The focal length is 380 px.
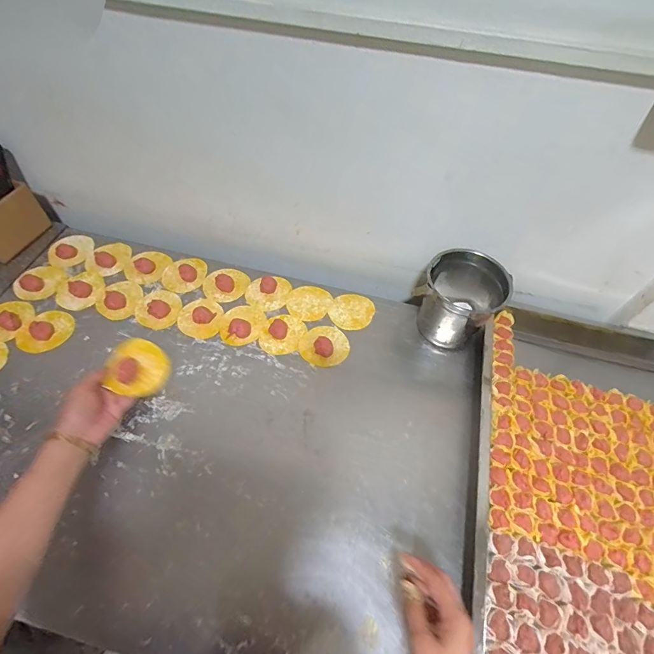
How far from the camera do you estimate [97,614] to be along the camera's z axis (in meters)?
0.45

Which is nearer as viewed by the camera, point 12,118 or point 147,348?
point 147,348

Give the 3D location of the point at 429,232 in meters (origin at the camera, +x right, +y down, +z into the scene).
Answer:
(0.186, -0.172, 0.691)

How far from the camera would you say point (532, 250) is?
653 millimetres

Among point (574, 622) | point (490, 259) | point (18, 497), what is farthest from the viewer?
point (490, 259)

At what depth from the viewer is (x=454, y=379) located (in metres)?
0.66

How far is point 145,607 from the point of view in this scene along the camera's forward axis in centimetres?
45.8

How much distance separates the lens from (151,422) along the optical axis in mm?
590

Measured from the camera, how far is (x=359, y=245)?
714mm

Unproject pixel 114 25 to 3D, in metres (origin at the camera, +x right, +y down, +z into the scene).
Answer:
(-0.283, -0.400, 0.503)

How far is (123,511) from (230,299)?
37.7cm

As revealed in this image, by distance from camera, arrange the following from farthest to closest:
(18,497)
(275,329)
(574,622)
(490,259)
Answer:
(275,329)
(490,259)
(574,622)
(18,497)

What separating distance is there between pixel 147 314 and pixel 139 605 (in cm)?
43.9

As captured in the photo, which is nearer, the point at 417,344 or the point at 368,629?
the point at 368,629

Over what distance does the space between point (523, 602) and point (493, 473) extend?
14.9 centimetres

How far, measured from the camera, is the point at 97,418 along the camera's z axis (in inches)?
20.17

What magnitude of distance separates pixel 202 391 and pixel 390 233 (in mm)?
435

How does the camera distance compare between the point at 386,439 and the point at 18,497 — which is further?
the point at 386,439

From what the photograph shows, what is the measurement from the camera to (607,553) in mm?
490

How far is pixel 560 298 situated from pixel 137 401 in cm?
74.4

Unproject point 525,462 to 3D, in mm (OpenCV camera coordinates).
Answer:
(289, 197, 553)

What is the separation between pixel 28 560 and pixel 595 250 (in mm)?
837

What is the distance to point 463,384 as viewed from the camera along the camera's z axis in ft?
2.13
